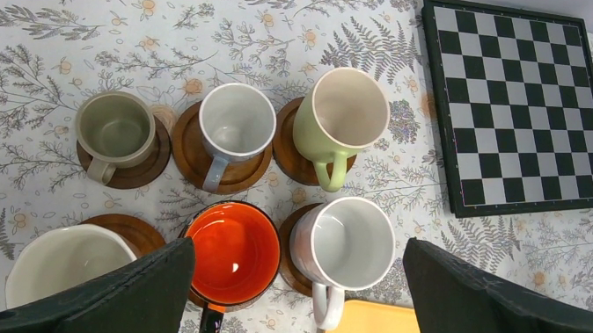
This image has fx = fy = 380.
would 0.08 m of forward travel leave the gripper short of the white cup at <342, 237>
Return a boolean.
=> True
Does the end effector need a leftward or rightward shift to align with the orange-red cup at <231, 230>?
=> Left.
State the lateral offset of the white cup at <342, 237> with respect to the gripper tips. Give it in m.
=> 0.047 m to the right.
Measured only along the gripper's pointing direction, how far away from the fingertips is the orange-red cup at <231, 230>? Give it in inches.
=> About 6.0 in.
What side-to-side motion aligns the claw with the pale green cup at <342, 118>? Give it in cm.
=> 4.5 cm to the right.
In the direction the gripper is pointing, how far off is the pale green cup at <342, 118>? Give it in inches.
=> About 10.5 in.
